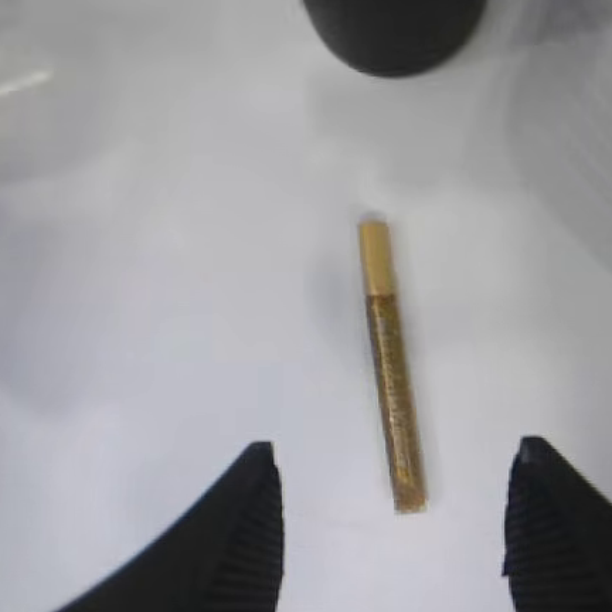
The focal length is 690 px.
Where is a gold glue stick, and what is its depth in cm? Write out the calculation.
Location: (391, 374)
Edges: (370, 218), (412, 511)
Span in the image = √((412 − 370)² + (511 − 218)²) = 296 px
Real span ≈ 12.8 cm
Depth = focal length × real span / span in the image = 690 × 12.8 / 296 = 29.8 cm
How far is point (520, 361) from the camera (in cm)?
30.3
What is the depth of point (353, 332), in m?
0.308
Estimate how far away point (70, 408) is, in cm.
32.1
